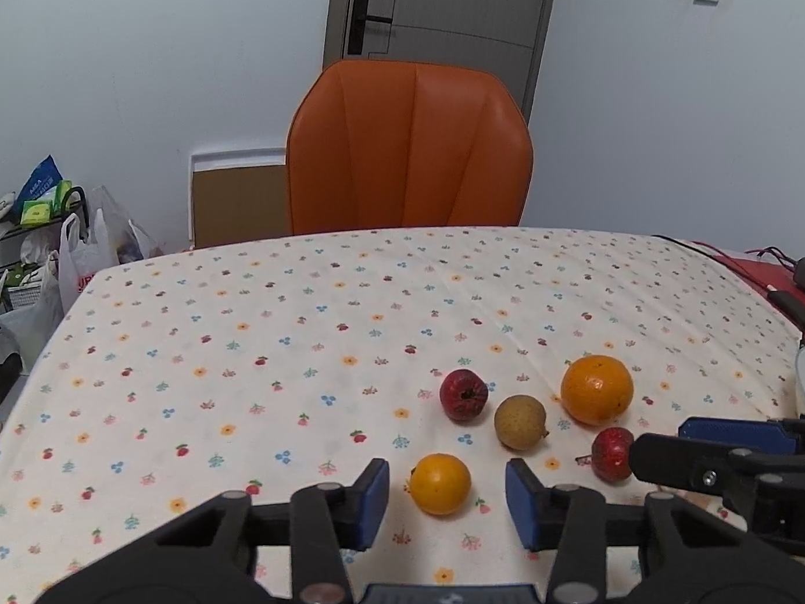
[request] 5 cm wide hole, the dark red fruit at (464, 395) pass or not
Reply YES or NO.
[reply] YES.
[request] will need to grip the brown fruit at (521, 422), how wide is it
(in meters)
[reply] About 0.025 m, judging by the image.
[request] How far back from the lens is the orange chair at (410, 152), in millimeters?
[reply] Its depth is about 819 mm.
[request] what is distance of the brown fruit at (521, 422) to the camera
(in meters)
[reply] Roughly 0.203 m from the viewpoint.
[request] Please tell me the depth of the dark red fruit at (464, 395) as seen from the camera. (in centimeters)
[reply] Close to 21.5 cm.
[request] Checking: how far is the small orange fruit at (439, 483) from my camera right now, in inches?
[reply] Approximately 6.7 in.
